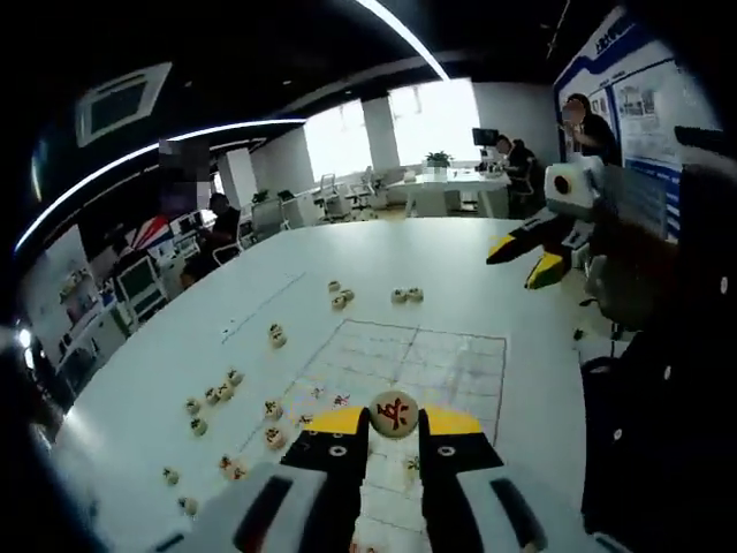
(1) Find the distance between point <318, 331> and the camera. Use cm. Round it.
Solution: 37 centimetres
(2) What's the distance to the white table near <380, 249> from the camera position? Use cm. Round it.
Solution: 63 centimetres
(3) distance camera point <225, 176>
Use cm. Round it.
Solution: 462 centimetres
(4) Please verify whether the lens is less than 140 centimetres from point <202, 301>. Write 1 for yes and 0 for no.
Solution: 1
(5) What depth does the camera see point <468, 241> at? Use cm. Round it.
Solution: 59 centimetres
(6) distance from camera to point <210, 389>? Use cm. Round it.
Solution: 27 centimetres
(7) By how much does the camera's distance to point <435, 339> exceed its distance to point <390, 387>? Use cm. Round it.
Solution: 5 centimetres
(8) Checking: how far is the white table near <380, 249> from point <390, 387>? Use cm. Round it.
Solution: 44 centimetres
